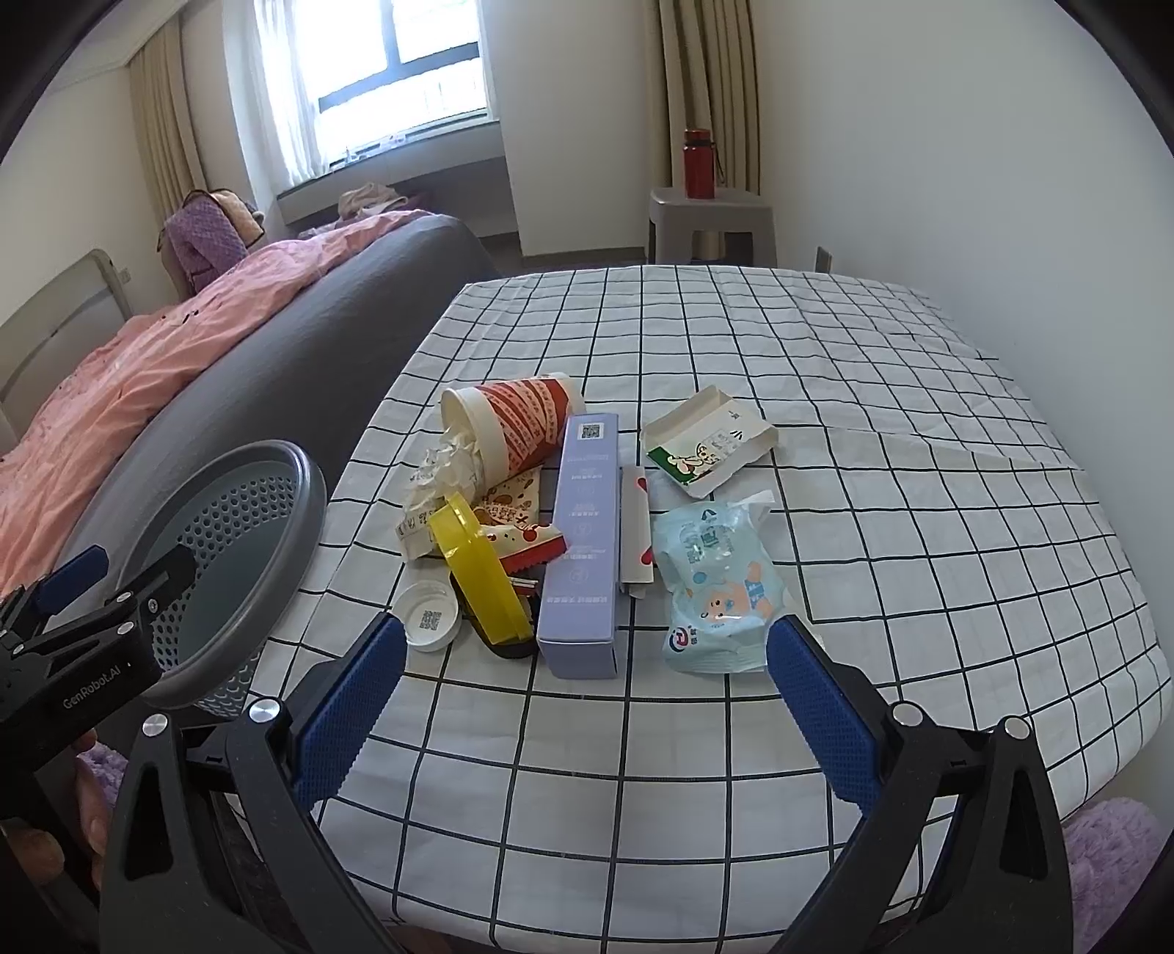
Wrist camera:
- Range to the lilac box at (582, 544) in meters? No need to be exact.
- Approx. 0.21 m
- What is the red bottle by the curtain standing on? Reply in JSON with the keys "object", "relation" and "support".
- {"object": "red bottle", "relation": "on", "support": "grey stool"}
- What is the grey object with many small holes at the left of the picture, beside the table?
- A grey plastic basket
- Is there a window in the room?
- Yes, there is a bright window in the room.
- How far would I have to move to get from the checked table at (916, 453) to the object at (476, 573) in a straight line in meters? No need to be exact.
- Approx. 0.32 m
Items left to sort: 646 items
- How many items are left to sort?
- There are 646 items left to sort.
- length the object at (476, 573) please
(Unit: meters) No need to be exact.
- Approx. 0.07 m
